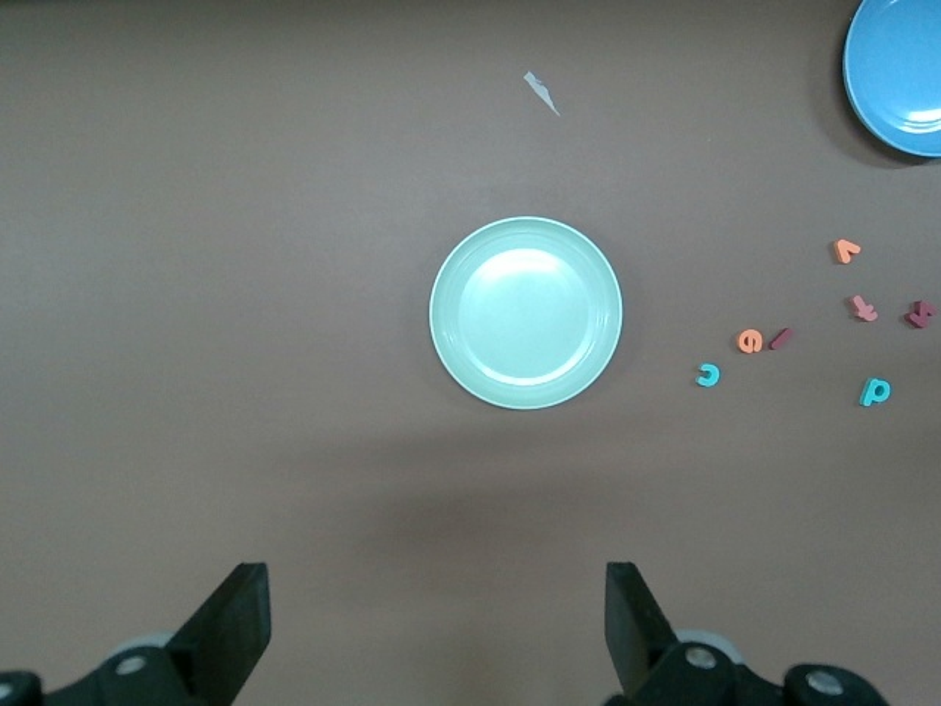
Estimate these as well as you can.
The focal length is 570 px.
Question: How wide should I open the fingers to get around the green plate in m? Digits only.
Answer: 0.20

